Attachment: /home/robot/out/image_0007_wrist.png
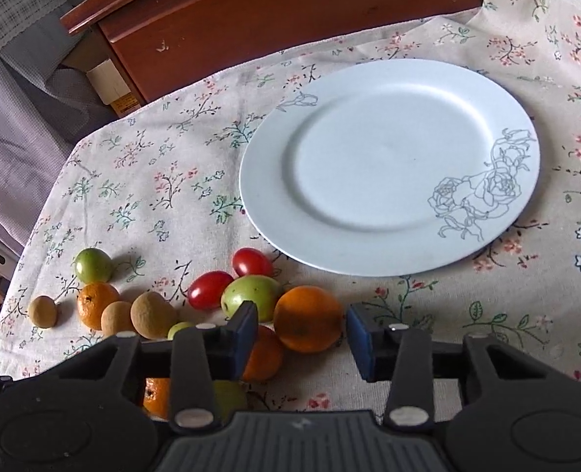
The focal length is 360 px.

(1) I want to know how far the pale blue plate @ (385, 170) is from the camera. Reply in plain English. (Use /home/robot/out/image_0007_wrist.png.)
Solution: 9.0 in, roughly.
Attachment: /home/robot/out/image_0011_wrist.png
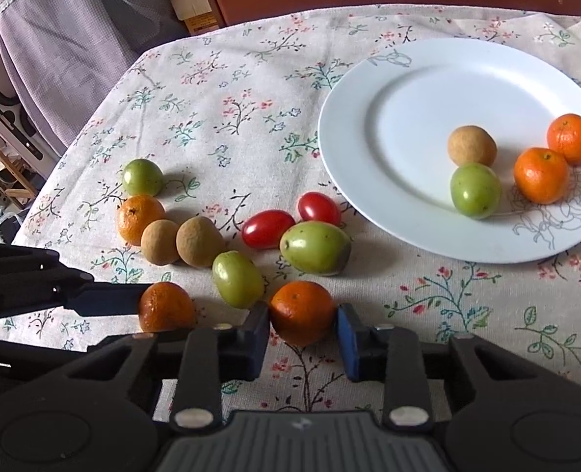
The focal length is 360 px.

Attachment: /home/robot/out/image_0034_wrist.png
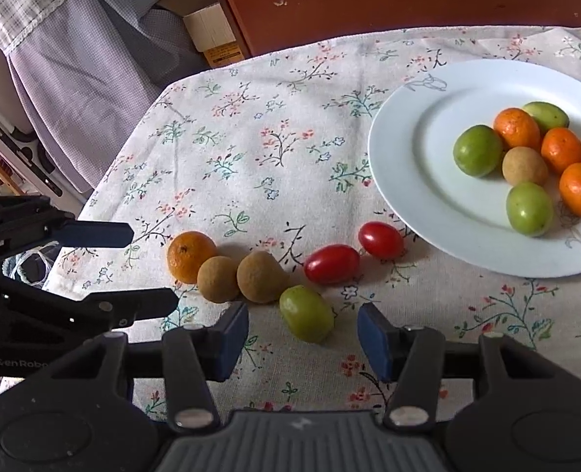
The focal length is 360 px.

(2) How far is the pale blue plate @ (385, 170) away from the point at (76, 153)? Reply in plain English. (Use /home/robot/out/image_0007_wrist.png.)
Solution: Around 15.5 in, point to point.
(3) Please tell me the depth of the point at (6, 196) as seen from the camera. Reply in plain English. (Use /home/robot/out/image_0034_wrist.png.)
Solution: Somewhere near 7.5 in.
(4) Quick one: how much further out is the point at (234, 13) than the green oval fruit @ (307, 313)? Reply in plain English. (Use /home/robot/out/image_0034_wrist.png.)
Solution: That's about 7.4 in.
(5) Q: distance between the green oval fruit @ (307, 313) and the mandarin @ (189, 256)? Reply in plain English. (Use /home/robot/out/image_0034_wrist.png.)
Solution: It comes to 3.5 in.
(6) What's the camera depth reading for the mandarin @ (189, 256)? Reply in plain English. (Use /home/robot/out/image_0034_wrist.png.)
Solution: 8.7 in.
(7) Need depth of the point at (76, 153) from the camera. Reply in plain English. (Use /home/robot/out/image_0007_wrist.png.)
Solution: 16.2 in or so.
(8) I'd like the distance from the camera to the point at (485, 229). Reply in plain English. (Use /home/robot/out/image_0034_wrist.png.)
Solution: I'd estimate 7.1 in.
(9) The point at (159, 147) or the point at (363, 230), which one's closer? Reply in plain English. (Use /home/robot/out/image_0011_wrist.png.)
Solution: That would be the point at (363, 230).
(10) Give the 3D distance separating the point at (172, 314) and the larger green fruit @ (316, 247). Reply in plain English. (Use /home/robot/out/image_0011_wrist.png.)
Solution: roughly 3.1 in
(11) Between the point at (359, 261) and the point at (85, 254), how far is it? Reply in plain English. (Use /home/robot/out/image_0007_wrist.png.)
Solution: Estimated: 7.9 in.
